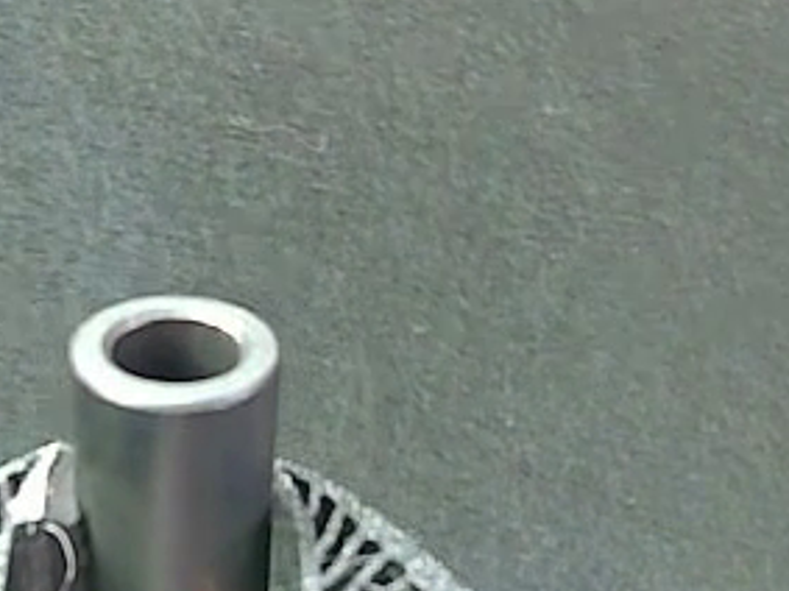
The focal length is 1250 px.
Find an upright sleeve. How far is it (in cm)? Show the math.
Position in the image: (174, 466)
Edge pixels: (79, 501), (271, 501)
Apparent span = 271 − 79 = 192 px
True span ≈ 1.7 cm
Distance from the camera = focal length × true span ÷ apparent span = 1250 × 1.7 ÷ 192 = 11.1 cm
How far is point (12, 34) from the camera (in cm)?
27.8
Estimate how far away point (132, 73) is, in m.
0.282
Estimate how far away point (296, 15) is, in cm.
31.1
